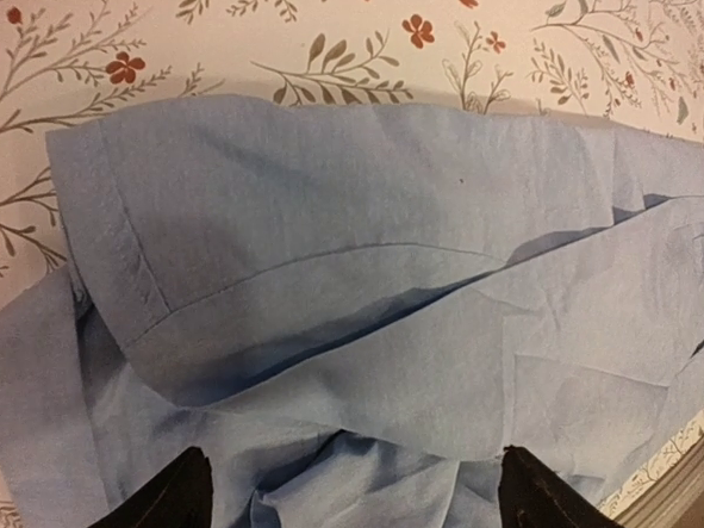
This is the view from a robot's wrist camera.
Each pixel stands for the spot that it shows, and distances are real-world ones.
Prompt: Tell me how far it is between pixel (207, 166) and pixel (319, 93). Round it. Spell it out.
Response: six centimetres

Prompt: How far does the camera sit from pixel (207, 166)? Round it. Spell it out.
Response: eleven centimetres

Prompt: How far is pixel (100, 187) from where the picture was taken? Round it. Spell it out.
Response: ten centimetres

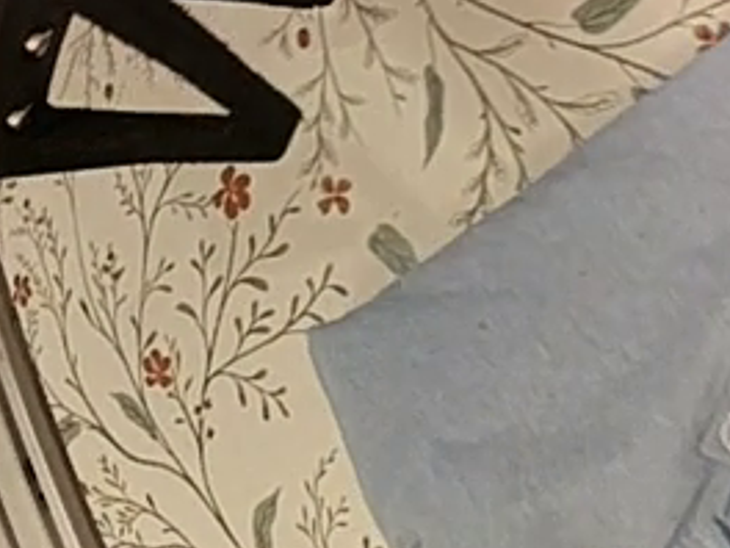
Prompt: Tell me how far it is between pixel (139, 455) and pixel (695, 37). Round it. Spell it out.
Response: twenty-six centimetres

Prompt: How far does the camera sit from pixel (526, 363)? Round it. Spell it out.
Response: twenty-seven centimetres

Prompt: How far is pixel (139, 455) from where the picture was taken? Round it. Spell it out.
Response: thirty-seven centimetres

